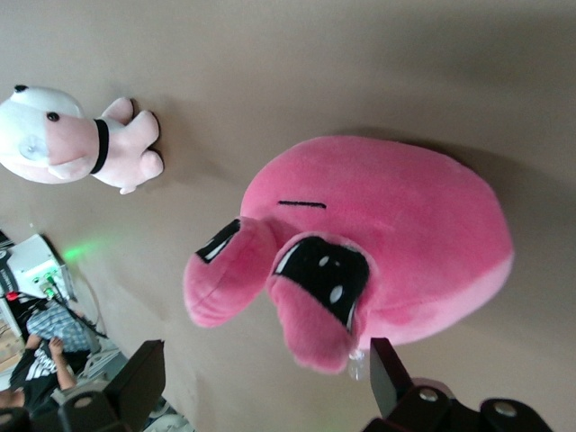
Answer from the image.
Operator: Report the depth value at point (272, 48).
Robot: 321 millimetres.
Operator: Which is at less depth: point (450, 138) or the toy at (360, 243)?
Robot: The toy at (360, 243).
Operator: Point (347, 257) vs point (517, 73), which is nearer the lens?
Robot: Point (347, 257).
